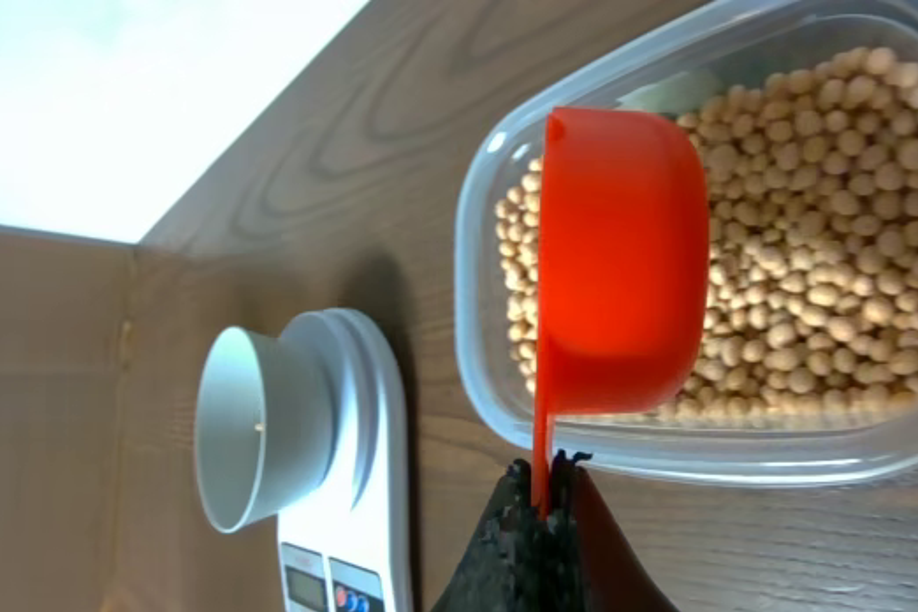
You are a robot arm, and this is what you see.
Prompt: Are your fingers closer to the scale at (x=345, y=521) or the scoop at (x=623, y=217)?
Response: scoop

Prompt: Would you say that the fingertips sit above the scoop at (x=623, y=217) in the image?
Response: no

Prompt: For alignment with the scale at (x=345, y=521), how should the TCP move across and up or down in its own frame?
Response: left 0.116 m, down 0.194 m

